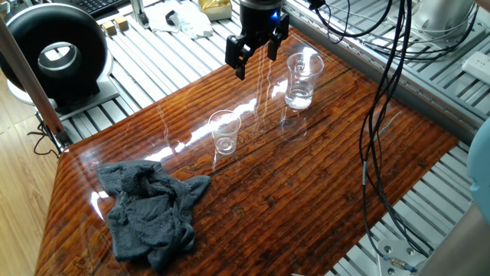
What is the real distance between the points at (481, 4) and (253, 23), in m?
0.35
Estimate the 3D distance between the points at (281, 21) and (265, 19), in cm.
9.3
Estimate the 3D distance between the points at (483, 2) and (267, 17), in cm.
33.2
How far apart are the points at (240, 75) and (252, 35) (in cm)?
9.0
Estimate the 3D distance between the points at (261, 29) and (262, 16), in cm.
2.6
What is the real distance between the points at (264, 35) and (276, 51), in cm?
7.0
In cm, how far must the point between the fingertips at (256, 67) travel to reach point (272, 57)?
4.3
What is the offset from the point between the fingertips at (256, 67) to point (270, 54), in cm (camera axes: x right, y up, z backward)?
3.0, 2.9, -1.3
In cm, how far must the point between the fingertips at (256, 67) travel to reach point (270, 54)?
4.4
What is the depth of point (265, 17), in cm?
60.9
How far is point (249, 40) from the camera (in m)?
0.65
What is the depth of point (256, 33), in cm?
65.6
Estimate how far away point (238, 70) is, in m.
0.70
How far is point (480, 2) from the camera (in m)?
0.36
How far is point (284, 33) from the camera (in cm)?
71.4
